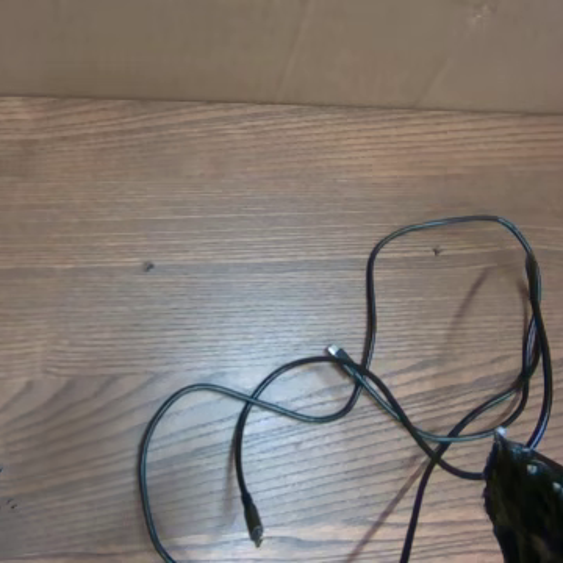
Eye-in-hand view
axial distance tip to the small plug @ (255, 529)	18.7 centimetres
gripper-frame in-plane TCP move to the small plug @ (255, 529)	right: 0.5 centimetres, then down: 25.9 centimetres
